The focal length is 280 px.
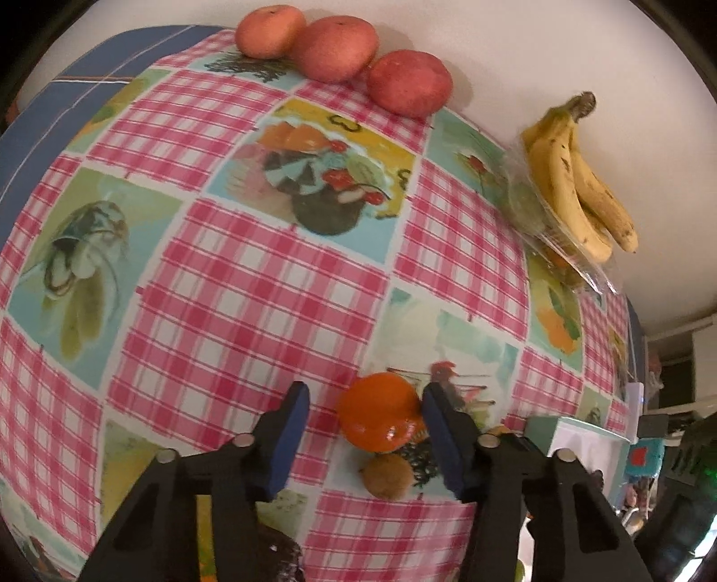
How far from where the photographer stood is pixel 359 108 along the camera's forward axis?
0.619ft

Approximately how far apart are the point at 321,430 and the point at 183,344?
8.0 centimetres

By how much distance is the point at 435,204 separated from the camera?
0.604 feet

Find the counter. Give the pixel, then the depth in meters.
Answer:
(233, 313), 0.123 meters

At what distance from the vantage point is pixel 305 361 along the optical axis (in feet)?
0.43

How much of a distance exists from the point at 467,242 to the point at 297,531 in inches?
8.49

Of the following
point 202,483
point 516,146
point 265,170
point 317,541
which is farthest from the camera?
point 516,146

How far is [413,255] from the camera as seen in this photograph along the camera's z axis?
0.544ft

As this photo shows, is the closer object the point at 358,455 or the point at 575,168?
the point at 358,455

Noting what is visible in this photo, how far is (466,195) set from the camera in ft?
0.68

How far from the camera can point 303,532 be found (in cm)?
11.0

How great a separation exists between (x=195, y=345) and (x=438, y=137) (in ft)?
0.87

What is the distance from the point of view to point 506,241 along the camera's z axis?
0.21 metres

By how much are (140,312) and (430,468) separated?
183 millimetres

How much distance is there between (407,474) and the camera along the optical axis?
116 mm

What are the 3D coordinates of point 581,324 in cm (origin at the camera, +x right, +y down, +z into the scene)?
(24.7, 1.0, 24.0)

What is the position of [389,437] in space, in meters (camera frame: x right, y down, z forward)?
(0.012, 0.053, 0.112)

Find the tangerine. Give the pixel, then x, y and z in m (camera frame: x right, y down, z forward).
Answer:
[380,412], at (0.007, 0.041, 0.110)

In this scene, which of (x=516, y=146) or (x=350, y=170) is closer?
(x=350, y=170)
